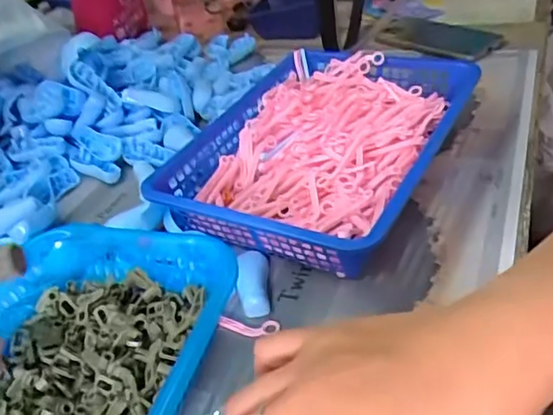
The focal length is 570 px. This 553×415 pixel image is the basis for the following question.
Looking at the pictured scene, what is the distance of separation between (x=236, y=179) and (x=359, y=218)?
13.7 centimetres

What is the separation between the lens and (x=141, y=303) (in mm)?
422

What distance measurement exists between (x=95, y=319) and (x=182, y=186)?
0.146 m

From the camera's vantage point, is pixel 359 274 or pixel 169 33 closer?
pixel 359 274

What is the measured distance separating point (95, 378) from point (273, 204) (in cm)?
20.6

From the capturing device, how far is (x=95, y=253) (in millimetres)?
443

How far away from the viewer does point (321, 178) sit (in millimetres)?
512

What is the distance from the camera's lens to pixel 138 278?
1.399 feet

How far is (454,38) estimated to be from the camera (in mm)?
780

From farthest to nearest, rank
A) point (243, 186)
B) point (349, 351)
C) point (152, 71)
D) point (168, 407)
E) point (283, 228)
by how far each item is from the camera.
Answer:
1. point (152, 71)
2. point (243, 186)
3. point (283, 228)
4. point (168, 407)
5. point (349, 351)

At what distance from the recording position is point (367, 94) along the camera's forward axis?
0.586 meters

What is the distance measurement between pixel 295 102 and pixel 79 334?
0.994ft

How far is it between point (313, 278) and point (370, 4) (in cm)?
62.4

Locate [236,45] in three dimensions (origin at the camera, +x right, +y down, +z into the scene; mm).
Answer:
(-56, -228, 808)

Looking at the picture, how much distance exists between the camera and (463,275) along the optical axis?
425 mm

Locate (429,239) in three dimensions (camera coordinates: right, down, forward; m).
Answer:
(0.125, 0.026, 0.466)

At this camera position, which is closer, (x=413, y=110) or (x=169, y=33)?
(x=413, y=110)

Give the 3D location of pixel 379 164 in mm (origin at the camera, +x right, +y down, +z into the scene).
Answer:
(92, -38, 507)

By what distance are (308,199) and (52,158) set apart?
0.295 meters

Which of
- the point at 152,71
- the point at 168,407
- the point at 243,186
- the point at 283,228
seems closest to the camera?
the point at 168,407

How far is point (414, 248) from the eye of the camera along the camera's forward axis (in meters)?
0.461

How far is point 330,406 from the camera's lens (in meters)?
0.211

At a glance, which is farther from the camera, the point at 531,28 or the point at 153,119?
the point at 531,28
